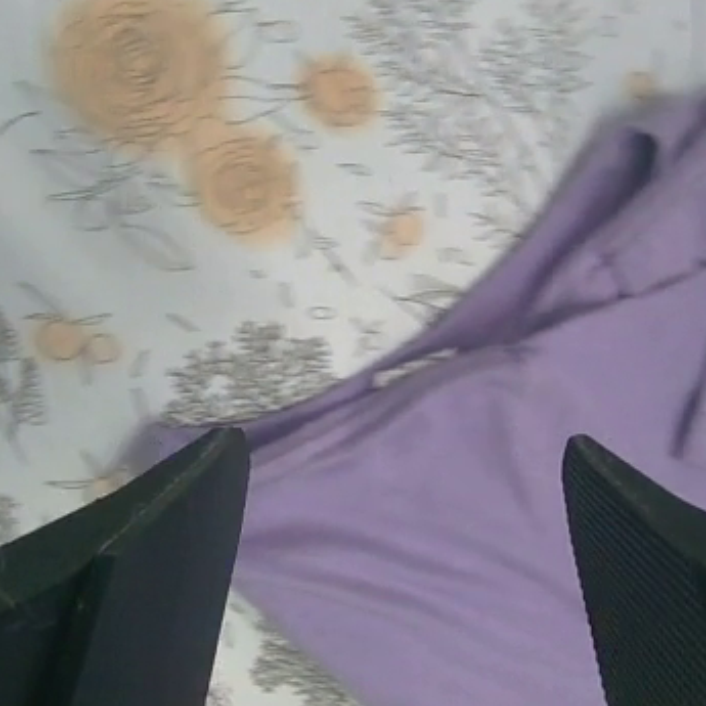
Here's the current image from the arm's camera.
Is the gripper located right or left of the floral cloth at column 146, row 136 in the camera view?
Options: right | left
right
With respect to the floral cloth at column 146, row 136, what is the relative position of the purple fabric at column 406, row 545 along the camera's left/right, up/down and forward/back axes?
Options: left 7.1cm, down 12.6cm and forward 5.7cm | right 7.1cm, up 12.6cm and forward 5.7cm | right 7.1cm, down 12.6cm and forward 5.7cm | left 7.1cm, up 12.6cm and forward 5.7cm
right 7.1cm, down 12.6cm and forward 5.7cm
